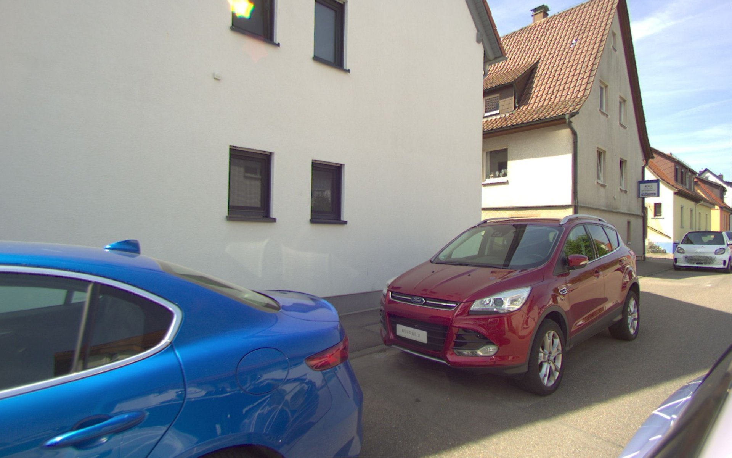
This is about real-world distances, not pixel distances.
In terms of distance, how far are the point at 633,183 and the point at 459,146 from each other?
43.2ft

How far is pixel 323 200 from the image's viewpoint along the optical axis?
21.2ft

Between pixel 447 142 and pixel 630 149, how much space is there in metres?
13.3

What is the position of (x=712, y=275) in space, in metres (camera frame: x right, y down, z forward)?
(11.70, 1.63, 12.59)

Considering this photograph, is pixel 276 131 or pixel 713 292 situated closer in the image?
pixel 276 131

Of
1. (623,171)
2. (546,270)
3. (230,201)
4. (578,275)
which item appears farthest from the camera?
(623,171)

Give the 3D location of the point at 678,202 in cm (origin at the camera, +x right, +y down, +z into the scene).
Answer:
(1954, -131, 2335)

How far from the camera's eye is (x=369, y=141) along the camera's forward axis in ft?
22.6

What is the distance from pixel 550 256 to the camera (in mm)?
3995

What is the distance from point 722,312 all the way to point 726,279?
6.81m

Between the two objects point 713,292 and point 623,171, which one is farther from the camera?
point 623,171

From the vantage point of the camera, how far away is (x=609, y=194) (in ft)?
49.4

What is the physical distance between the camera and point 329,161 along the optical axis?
21.0 ft

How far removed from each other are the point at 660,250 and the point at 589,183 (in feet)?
47.2

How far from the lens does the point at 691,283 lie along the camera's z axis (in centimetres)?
1068

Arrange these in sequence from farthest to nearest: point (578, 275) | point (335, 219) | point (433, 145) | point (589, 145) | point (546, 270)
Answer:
point (589, 145) → point (433, 145) → point (335, 219) → point (578, 275) → point (546, 270)

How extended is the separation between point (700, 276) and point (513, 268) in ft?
42.9

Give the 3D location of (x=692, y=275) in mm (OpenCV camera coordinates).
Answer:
(11115, 1635, 12675)

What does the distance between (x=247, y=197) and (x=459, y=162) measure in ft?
17.0

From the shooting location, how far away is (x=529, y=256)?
6.12m

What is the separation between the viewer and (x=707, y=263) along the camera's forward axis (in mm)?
14352

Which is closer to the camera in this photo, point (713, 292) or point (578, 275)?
point (578, 275)

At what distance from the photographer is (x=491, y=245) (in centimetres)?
572
